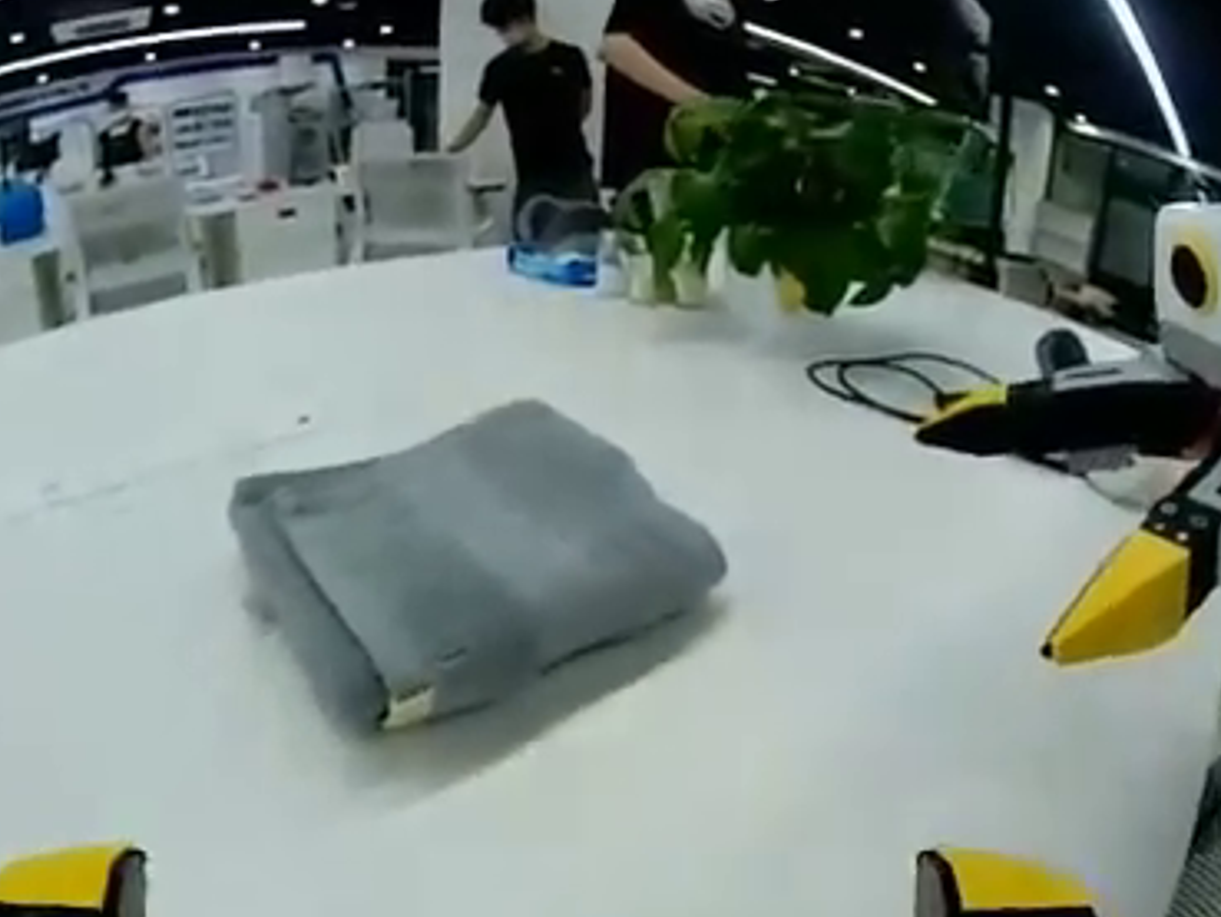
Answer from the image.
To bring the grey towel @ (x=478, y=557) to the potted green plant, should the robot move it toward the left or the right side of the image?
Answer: Right
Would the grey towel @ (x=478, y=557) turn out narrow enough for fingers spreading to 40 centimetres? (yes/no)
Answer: Yes
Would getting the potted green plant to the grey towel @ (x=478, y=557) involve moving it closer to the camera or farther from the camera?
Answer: Closer
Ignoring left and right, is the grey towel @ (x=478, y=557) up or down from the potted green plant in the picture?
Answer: Down
